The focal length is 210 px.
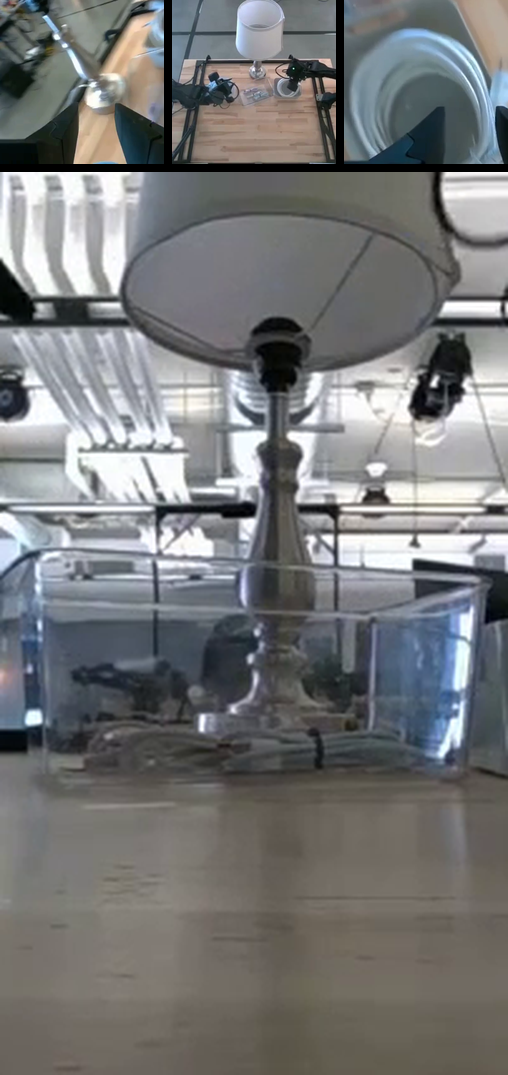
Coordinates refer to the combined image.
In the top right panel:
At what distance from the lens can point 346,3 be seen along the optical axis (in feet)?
0.850

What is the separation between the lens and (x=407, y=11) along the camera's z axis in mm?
258

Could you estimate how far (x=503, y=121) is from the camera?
9.7cm

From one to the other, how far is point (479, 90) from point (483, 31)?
12.5cm

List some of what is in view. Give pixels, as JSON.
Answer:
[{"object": "white cable coil", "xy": [421, 90]}]

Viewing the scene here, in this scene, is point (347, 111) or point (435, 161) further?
point (347, 111)

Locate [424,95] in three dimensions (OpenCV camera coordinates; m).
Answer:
(-0.001, 0.015, 0.233)

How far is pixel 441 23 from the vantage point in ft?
0.840

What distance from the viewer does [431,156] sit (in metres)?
0.068

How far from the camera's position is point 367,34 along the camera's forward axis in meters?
0.257

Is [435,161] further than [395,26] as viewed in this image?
No

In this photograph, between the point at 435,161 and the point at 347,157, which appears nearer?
the point at 435,161

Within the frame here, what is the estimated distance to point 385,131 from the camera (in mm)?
230

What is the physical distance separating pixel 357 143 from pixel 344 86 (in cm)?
6.5

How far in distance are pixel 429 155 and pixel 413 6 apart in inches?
8.89

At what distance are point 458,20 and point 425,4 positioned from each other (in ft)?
0.148

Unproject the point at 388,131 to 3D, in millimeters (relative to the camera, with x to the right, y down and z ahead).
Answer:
(-39, 53, 232)

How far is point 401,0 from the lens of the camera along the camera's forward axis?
25.9 centimetres
